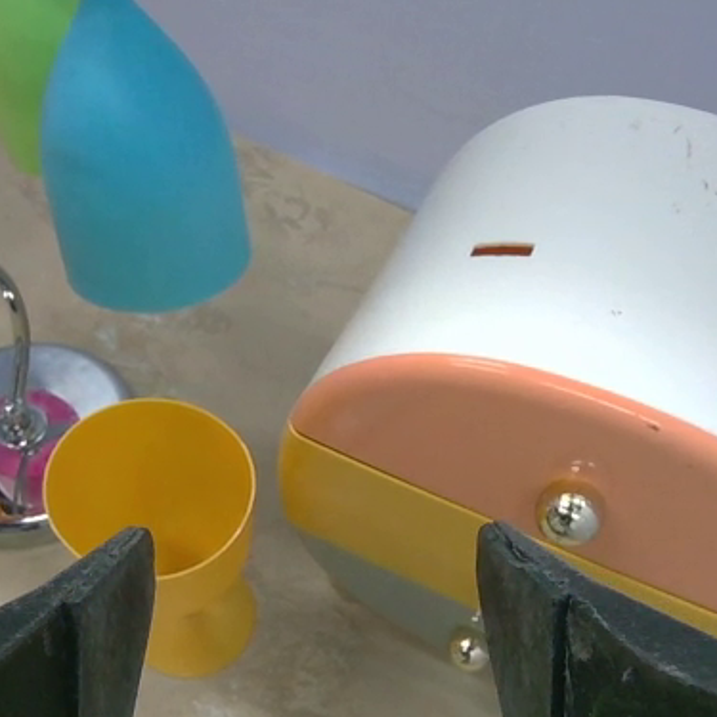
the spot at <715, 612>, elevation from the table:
17.7 centimeters
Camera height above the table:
43.4 centimeters
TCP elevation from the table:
29.7 centimeters
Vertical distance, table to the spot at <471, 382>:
24.1 centimeters
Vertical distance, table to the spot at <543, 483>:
20.9 centimeters
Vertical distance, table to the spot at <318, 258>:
0.0 centimeters
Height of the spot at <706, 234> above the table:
25.2 centimeters
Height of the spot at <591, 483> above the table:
21.9 centimeters
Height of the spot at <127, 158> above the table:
24.9 centimeters
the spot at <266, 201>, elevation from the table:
0.0 centimeters
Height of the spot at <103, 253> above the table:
21.1 centimeters
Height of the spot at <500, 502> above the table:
18.9 centimeters
